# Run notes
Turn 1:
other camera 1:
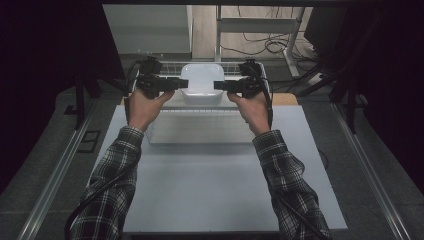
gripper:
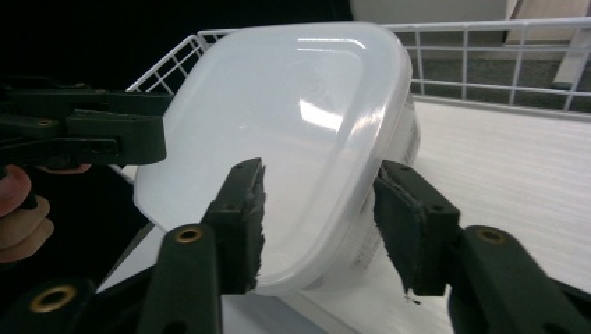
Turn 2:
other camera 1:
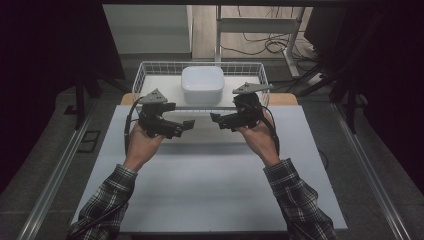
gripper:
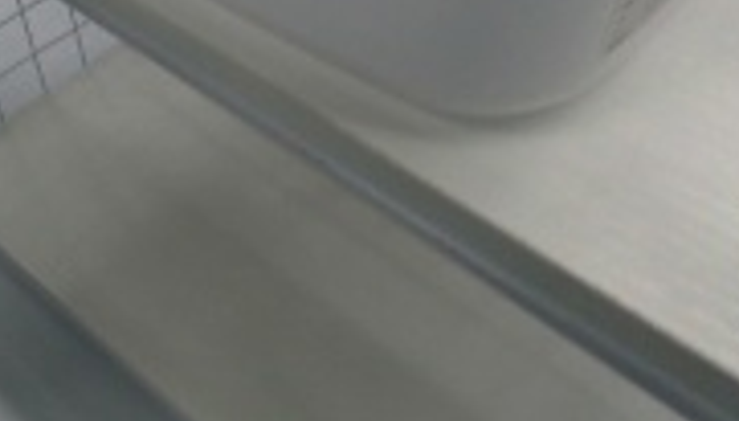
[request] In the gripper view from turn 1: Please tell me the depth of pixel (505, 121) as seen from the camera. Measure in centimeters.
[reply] 17.4 centimeters
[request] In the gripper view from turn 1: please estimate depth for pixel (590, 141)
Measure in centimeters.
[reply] 15.2 centimeters
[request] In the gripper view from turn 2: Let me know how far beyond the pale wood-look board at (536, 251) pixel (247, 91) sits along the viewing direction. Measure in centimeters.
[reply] 2.4 centimeters
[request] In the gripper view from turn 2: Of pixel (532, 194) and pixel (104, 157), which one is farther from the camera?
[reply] pixel (104, 157)
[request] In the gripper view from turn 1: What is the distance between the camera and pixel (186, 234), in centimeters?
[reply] 6.7 centimeters
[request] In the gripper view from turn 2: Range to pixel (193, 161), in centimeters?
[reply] 38.6 centimeters
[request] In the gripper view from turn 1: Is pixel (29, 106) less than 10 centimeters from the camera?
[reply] nope
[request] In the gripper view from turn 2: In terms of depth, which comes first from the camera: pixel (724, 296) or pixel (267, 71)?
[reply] pixel (724, 296)
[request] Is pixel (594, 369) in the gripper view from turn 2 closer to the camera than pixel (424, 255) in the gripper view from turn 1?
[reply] nope
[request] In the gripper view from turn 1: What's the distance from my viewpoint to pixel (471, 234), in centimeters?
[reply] 6.6 centimeters
